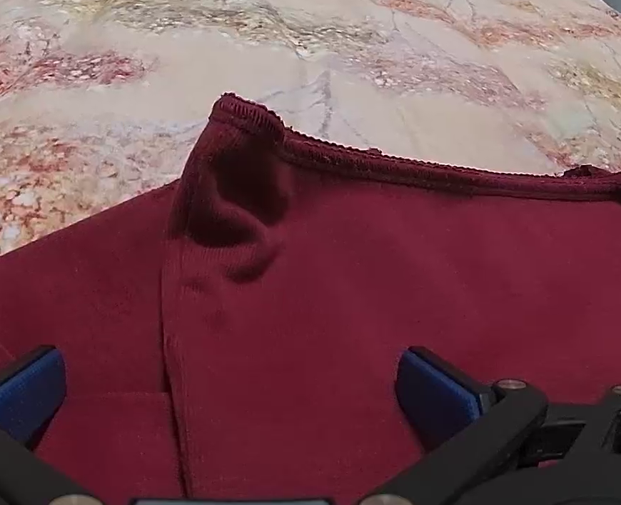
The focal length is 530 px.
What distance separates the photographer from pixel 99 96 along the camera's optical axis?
0.939 feet

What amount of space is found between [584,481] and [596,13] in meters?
1.035

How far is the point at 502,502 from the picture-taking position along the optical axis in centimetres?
6.2

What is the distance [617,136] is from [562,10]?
1.908ft

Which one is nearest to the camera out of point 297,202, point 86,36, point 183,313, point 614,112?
point 183,313

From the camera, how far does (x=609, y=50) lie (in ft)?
2.124

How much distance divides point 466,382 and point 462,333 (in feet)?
0.223

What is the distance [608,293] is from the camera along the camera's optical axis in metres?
0.210

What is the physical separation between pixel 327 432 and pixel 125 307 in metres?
0.073

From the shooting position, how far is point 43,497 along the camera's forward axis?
0.193 ft

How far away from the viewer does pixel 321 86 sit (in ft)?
1.197

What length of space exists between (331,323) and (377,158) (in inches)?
3.95

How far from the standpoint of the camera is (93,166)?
0.224 meters

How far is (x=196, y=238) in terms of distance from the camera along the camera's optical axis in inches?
7.12

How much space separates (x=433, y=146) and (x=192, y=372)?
0.769 feet

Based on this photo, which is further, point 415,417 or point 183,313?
point 183,313

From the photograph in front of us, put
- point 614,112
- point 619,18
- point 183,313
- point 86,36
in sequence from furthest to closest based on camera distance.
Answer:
point 619,18 > point 614,112 > point 86,36 > point 183,313

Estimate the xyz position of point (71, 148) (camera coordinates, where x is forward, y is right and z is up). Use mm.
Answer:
(230, -112, 49)

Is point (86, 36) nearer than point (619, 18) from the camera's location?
Yes

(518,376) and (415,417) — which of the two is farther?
(518,376)

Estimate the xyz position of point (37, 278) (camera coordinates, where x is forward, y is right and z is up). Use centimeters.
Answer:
(15.5, -8.7, -0.9)

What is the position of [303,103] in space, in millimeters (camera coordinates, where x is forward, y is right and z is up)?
(335, -3, 96)

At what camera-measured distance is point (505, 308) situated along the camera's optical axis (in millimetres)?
195
